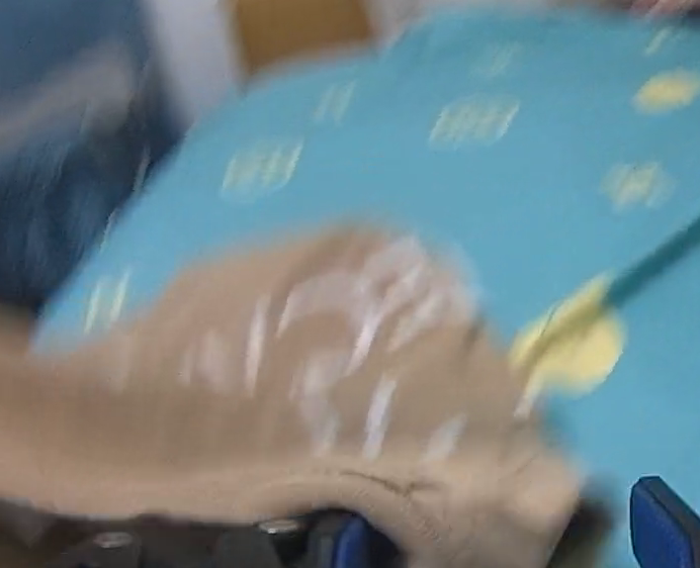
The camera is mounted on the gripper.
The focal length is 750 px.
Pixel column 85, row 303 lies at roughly 22.9 in from the camera.
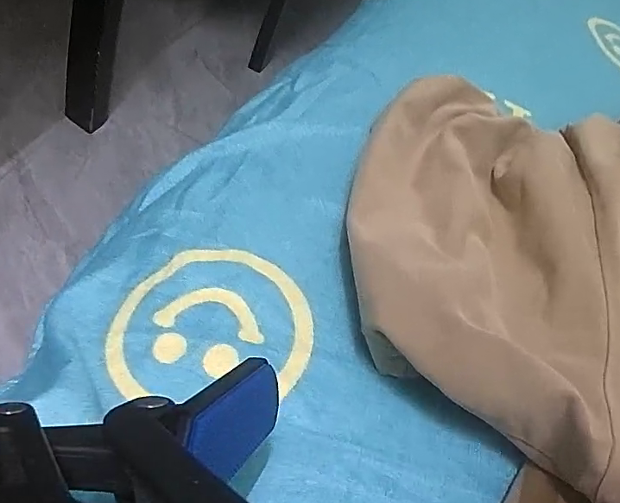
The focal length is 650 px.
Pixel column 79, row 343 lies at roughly 8.1 in from the camera.
